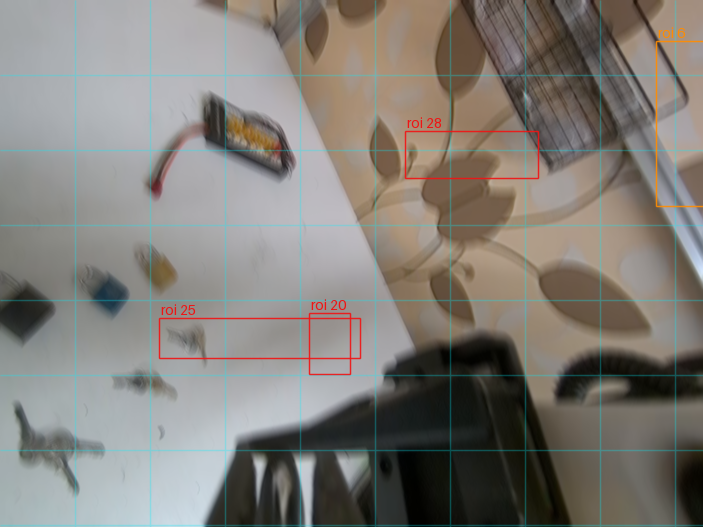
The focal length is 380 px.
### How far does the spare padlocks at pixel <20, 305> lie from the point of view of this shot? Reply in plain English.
Somewhere near 25.4 cm.

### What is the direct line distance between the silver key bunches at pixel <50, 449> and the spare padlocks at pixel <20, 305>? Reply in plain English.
10.2 cm

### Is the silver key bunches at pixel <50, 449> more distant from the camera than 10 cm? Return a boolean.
true

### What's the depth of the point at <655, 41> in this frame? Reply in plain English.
Approximately 55.4 cm.

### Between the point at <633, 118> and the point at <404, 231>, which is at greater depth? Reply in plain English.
The point at <404, 231> is farther.

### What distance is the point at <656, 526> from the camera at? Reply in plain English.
The point at <656, 526> sits about 10.7 cm away.

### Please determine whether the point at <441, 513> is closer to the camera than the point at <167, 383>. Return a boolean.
true

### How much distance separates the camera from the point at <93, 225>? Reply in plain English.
Its depth is about 32.8 cm.

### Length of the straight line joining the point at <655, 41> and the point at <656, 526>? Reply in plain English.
63.0 cm or so.

